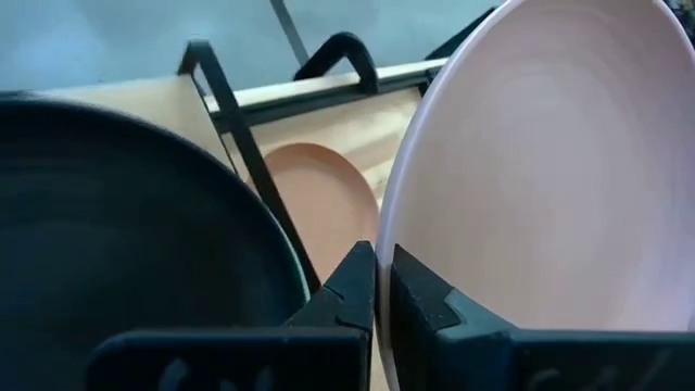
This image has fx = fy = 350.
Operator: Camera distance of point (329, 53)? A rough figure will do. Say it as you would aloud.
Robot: five hundred seven millimetres
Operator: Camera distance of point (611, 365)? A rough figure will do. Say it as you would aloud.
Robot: thirty-seven millimetres
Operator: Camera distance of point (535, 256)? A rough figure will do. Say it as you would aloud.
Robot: one hundred fifty-two millimetres
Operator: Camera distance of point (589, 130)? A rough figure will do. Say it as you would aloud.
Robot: one hundred fifty-four millimetres
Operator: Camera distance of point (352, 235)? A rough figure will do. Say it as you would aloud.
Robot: four hundred forty-two millimetres
